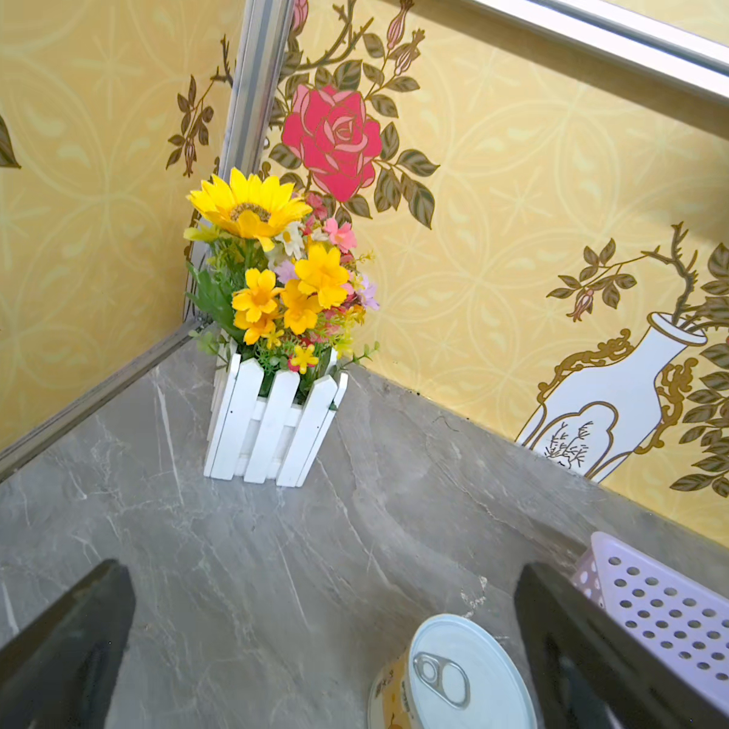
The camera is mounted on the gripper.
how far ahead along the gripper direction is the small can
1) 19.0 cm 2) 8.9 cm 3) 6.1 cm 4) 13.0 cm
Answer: 3
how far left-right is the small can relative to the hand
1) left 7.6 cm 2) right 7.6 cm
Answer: 2
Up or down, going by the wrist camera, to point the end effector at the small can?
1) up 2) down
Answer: 2
